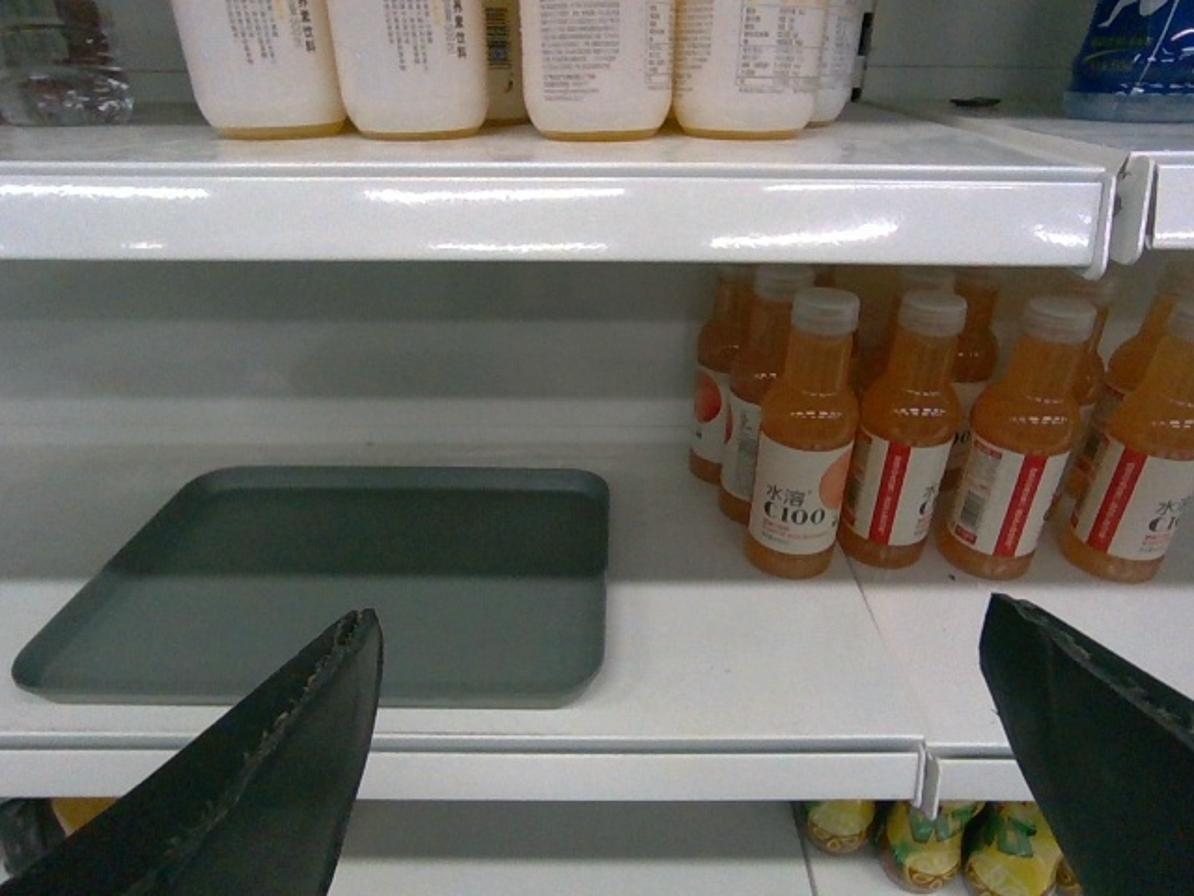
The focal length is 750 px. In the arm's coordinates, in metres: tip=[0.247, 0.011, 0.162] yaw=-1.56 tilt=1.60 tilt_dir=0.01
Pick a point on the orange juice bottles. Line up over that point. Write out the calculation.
Orange juice bottles: pixel (803, 448)
Spot straight below the gripper: below the picture
Offset right in the picture ≈ 0.110 m
Offset up in the picture ≈ 0.344 m
Picture right, in the arm's axes = (cos(yaw), sin(yaw)) = (cos(-1.56), sin(-1.56)) = (0.011, -1.000)
Picture up, in the arm's axes = (-sin(yaw), cos(yaw)) = (1.000, 0.011)
Move = offset right × picture right + offset up × picture up = 0.110 × (0.011, -1.000) + 0.344 × (1.000, 0.011) = (0.345, -0.106) m
Target = tip + move = (0.247, 0.011) + (0.345, -0.106) = (0.592, -0.095) m
Length of the move = √(0.345² + (-0.106)²) = 0.361 m
Lined up before the move (within 0.02 m)? 0.361 ≥ 0.02, so no
